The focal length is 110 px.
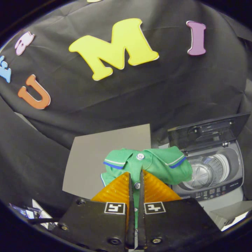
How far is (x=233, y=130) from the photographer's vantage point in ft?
1.023

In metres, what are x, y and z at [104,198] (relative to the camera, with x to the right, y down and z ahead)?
(-0.021, 0.072, 0.077)

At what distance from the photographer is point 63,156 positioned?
3.393ft

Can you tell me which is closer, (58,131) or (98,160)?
(98,160)

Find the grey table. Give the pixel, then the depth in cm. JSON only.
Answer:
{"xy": [99, 157], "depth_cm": 36.4}

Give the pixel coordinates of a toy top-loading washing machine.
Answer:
(211,175)

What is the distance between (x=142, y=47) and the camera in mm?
368

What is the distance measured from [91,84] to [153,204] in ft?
2.131

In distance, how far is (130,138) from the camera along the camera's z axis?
1.234 feet

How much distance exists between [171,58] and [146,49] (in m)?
0.146

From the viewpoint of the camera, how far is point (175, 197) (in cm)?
7.2

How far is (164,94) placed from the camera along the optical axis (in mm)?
640

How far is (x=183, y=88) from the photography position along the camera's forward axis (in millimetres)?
596

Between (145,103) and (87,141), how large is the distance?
17.90 inches

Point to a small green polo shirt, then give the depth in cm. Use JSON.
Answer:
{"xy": [152, 164], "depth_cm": 13.3}

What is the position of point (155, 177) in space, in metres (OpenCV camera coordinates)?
(0.033, 0.069, 0.113)

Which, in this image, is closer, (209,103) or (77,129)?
(209,103)

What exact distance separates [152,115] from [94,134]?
483mm

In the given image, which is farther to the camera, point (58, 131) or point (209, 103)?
point (58, 131)

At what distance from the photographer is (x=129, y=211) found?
2.35 inches

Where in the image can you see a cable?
(46,219)
